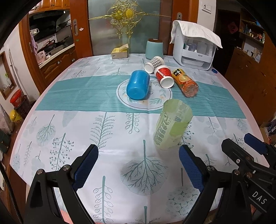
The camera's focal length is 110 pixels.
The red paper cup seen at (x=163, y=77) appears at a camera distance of 356 millimetres.
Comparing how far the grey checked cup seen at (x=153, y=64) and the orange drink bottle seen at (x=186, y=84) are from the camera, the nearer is the orange drink bottle.
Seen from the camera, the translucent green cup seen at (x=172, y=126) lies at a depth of 170 millimetres.
